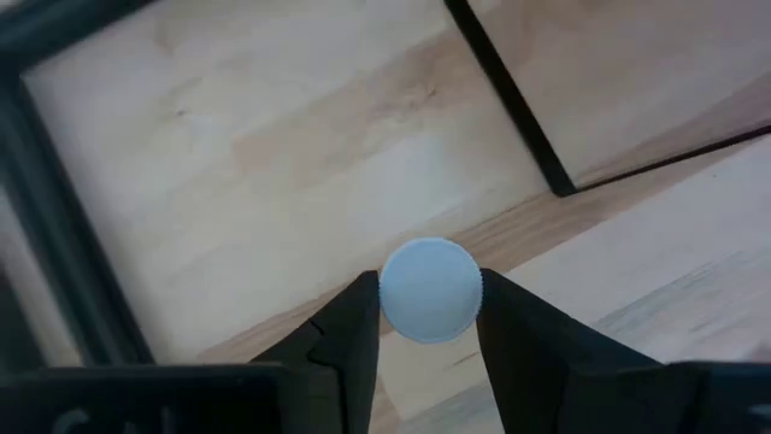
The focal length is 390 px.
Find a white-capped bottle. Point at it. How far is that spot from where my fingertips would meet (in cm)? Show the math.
Where the fingertips would meet: pixel (425, 288), depth ≈ 11.0 cm
White-capped bottle: pixel (430, 288), depth ≈ 9.9 cm
Forward = object depth − fingertip depth = 9.9 − 11.0 = -1.1 cm
Right of the fingertips ≈ 0.0 cm
Down from the fingertips ≈ -0.2 cm
Distance = √(forward² + right² + down²) = √((-1.1)² + 0.0² + (-0.2)²) = 1.1 cm
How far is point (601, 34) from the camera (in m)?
0.214
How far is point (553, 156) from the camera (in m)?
0.212
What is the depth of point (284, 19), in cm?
22.2
